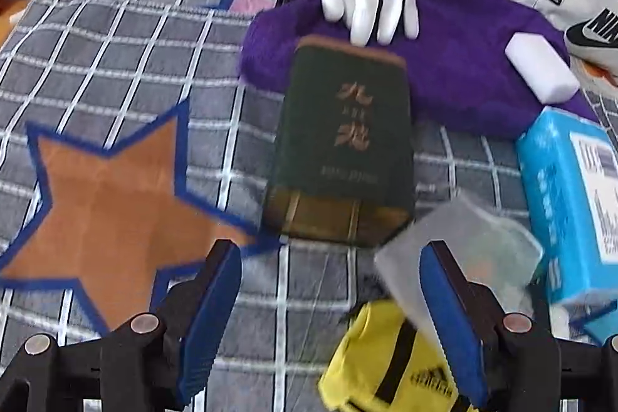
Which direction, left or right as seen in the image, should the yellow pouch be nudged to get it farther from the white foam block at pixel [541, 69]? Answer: Left
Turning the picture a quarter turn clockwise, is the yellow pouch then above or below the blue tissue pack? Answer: Above
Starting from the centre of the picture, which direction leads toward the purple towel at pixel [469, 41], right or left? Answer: Right
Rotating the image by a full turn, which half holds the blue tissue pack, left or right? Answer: Right
